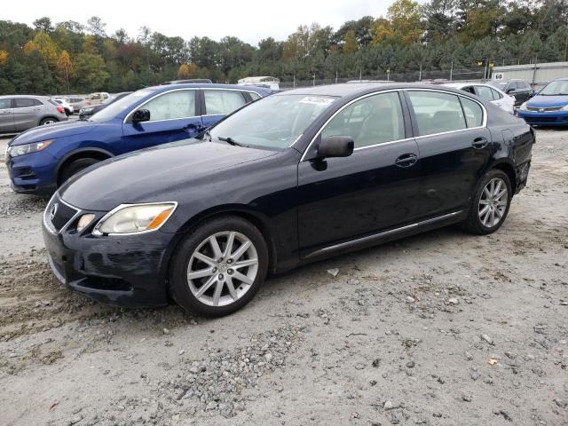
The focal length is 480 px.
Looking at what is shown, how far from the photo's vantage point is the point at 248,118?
4480mm

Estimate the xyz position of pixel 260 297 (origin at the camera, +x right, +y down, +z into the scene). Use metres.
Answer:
(-0.18, 0.66, 3.70)

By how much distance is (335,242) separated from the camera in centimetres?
383

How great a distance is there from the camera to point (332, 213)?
12.3ft

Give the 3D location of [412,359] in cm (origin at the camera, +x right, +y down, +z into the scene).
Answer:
(77, 89, 288)

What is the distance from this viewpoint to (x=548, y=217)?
18.6ft

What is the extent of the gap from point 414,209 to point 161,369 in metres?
2.57

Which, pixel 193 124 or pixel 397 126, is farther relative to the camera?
pixel 193 124

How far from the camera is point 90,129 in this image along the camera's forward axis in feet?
21.3

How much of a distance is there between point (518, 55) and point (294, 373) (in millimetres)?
66620

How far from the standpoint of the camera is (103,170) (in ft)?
12.1

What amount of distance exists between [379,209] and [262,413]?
2102 millimetres

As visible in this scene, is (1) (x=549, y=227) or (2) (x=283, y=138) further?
(1) (x=549, y=227)

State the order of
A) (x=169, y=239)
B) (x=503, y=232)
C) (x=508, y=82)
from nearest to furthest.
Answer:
(x=169, y=239), (x=503, y=232), (x=508, y=82)

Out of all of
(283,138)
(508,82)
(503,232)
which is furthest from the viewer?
(508,82)

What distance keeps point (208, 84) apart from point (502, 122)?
4440 millimetres

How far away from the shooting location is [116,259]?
9.84 feet

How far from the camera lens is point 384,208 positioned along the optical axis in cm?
405

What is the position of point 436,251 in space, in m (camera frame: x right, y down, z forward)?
(1.48, 0.37, 4.62)

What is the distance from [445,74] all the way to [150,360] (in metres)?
46.4

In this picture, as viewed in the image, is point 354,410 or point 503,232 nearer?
point 354,410

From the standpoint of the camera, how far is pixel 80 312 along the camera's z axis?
3.47 m

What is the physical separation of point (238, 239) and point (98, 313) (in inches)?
45.9
